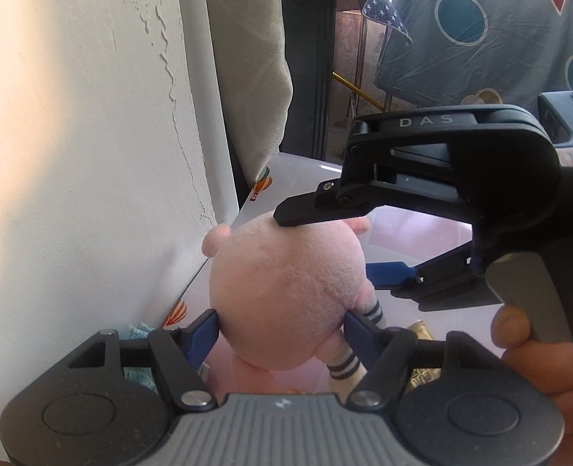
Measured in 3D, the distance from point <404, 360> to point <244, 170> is 29 cm.
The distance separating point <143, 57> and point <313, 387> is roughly 25 cm.
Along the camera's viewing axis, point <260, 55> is 23 cm out.
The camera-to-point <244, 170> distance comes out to 33 cm.
